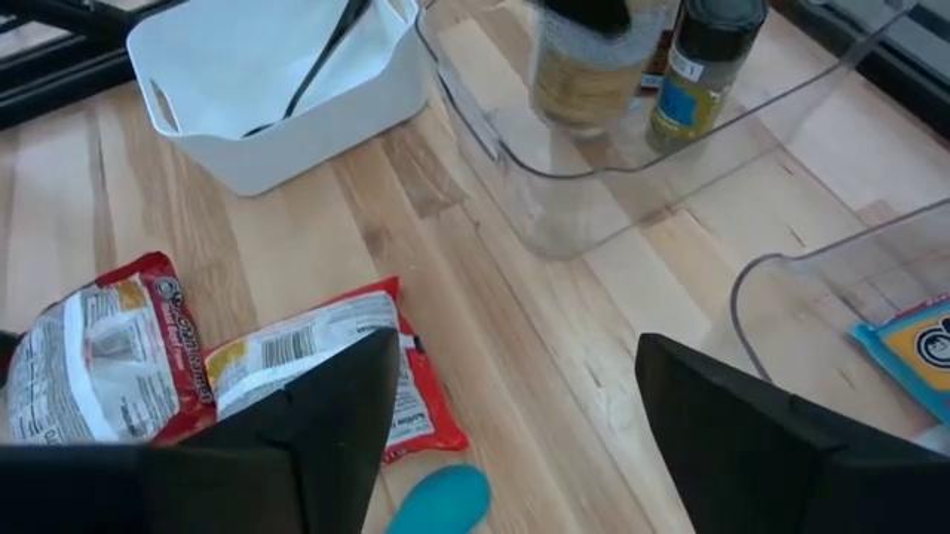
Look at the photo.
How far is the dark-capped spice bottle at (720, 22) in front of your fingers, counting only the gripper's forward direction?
19.9 cm.
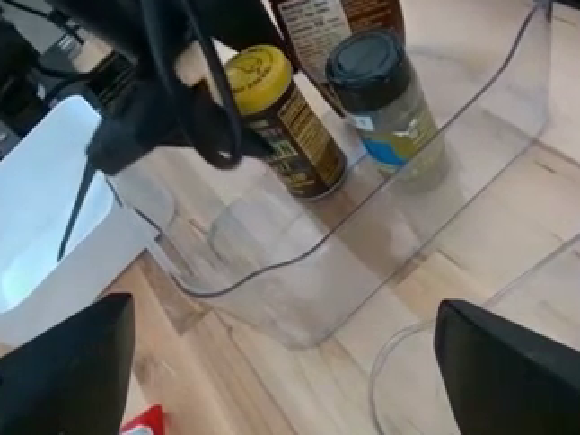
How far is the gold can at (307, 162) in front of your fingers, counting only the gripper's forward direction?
28.6 cm.
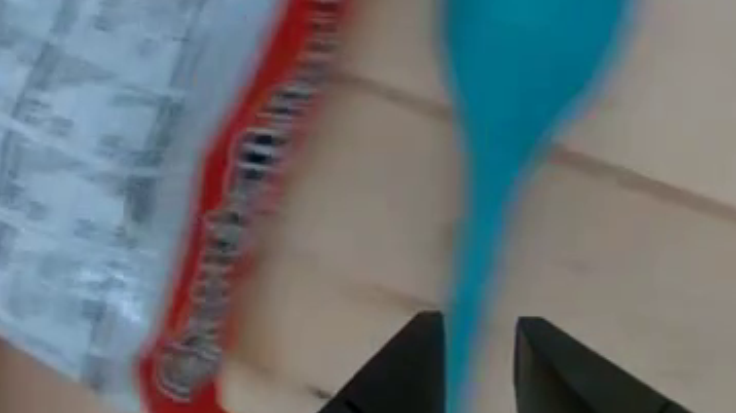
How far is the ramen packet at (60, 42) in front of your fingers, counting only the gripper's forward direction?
1.5 cm.
